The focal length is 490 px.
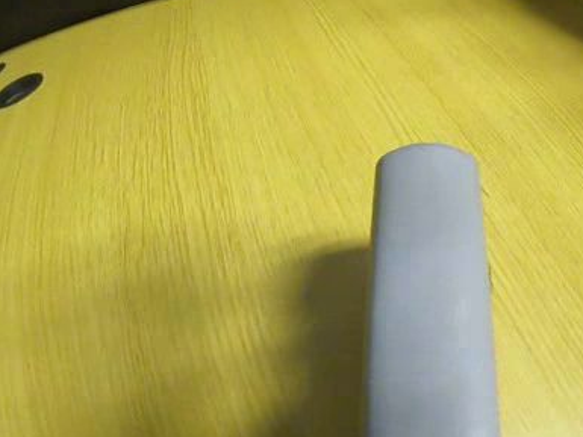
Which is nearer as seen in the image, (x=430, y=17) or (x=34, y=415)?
(x=34, y=415)

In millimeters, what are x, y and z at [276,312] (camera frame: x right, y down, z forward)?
(-7, 46, 209)

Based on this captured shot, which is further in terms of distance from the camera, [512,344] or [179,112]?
[179,112]

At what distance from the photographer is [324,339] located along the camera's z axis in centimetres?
19.8

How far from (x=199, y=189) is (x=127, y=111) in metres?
0.113

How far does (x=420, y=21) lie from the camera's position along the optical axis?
0.385 meters

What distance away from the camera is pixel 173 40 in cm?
38.8

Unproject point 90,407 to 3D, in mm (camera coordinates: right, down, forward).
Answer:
(-95, 86, 187)

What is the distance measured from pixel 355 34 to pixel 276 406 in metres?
0.324

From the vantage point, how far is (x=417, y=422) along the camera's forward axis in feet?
0.314

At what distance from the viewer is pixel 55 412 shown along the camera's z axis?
0.186 meters

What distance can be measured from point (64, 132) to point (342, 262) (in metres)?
0.232

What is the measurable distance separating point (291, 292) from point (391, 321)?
4.12 inches

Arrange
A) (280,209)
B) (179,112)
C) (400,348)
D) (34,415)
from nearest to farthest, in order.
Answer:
(400,348) < (34,415) < (280,209) < (179,112)

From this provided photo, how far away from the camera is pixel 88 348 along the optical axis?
20.6cm

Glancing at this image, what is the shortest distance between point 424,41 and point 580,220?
0.217m

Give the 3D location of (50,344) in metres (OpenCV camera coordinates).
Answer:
(-0.121, 0.060, 0.209)

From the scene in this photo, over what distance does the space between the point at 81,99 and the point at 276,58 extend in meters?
0.153

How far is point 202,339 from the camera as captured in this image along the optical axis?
203 millimetres

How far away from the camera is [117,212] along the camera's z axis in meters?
0.259

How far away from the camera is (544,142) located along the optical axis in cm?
27.4

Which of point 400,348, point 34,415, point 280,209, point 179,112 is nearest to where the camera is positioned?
point 400,348
